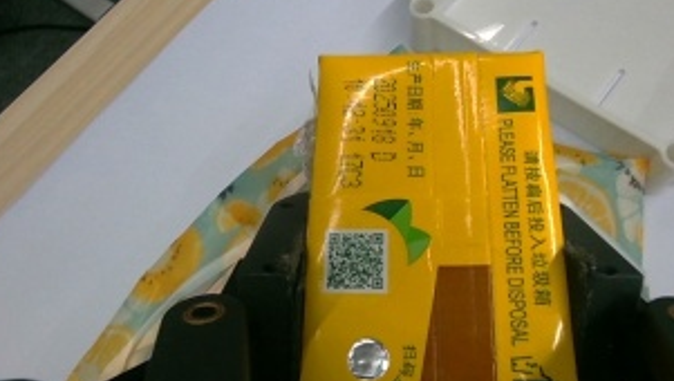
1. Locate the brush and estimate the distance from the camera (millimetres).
I can't answer that: there isn't a brush in the photo.
2. Camera-to-yellow drink carton at [440, 243] range (millimetres)?
The yellow drink carton at [440, 243] sits about 79 mm away.
